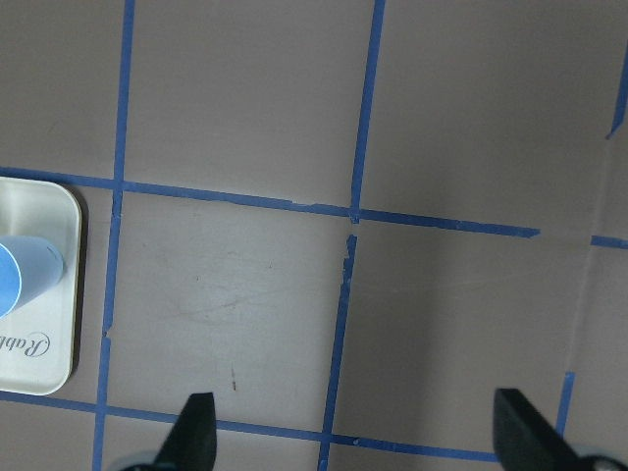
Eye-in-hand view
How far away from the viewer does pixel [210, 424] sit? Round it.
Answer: About 14cm
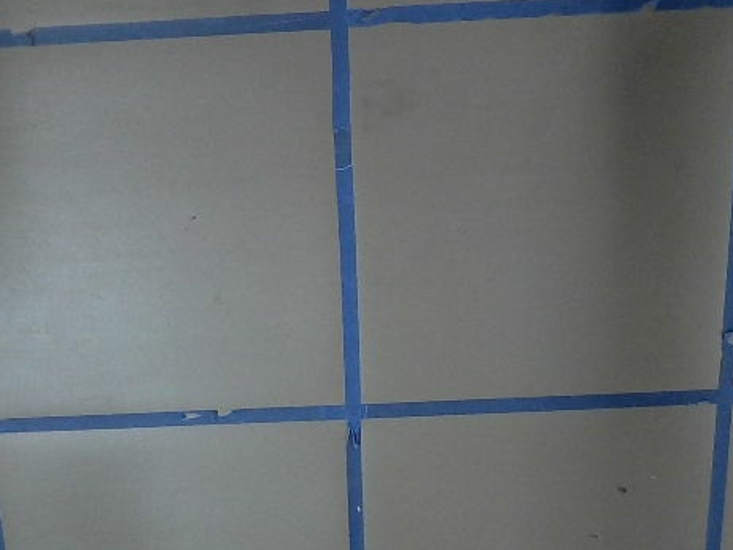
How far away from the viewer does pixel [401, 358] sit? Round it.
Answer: About 47cm
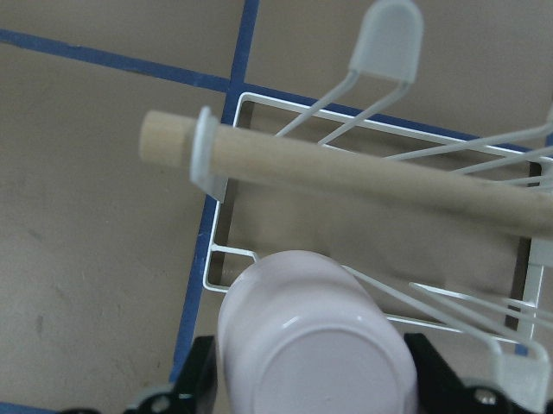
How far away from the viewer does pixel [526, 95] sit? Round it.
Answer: About 30cm
